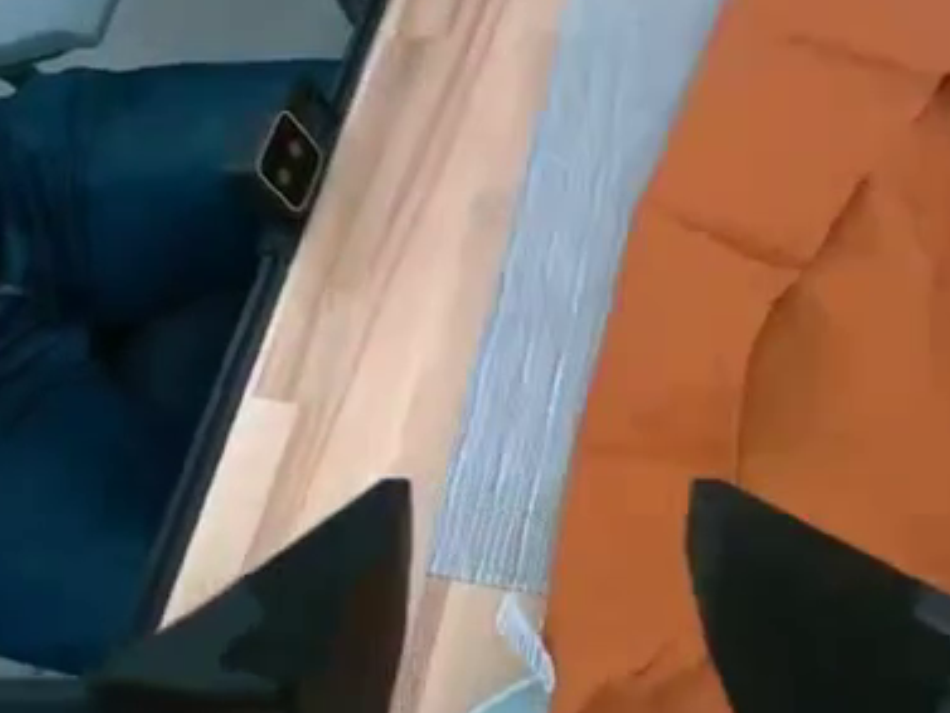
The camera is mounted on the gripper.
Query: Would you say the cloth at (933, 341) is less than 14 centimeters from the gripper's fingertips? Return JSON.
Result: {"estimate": false}
